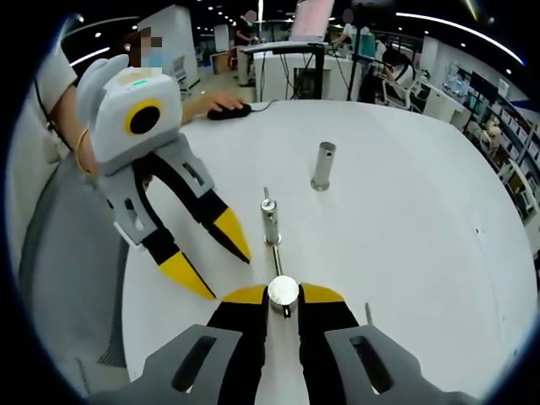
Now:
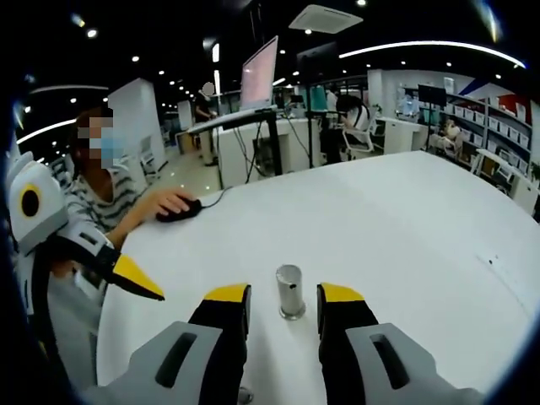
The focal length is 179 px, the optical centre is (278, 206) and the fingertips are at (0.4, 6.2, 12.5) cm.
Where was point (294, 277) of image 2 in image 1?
[330, 149]
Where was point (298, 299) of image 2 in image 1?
[328, 173]
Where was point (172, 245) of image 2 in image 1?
[221, 139]
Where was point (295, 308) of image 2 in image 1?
[323, 181]
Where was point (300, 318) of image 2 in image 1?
[325, 191]
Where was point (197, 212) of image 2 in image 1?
[246, 113]
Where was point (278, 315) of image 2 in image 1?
[309, 184]
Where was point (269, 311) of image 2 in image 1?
[301, 182]
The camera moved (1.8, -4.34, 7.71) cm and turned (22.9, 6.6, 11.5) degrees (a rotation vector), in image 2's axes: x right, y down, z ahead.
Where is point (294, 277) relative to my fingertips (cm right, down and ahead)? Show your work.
In image 1: (330, 149)
Lens distortion: too large to triangulate
Estimated depth ≈ 12.1 cm
Right of the camera ≈ 1.1 cm
Down from the camera ≈ 5.1 cm
From the fingertips = (right, down, depth) − fingertips = (1.1, 5.1, 12.1) − (0.4, 6.2, 12.5) = (0.7, -1.1, -0.4) cm
Between the fingers? maybe
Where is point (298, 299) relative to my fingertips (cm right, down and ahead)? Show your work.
In image 1: (328, 173)
Lens distortion: too large to triangulate
Estimated depth ≈ 13.1 cm
Right of the camera ≈ 1.6 cm
Down from the camera ≈ 7.6 cm
From the fingertips = (right, down, depth) − fingertips = (1.6, 7.6, 13.1) − (0.4, 6.2, 12.5) = (1.2, 1.4, 0.6) cm
Between the fingers? maybe
